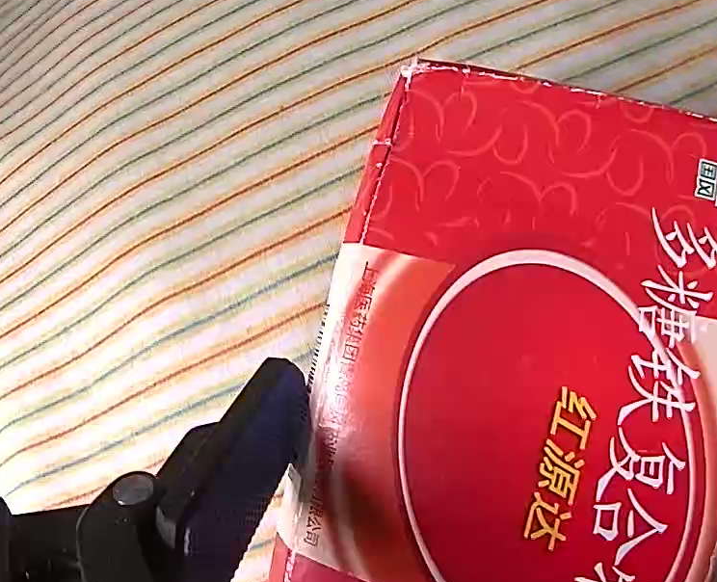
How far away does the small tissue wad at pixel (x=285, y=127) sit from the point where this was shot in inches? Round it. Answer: I can't see the small tissue wad here.
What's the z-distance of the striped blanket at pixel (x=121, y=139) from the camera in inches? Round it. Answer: Roughly 7 inches.
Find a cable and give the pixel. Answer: No cable in view, so I can't say.
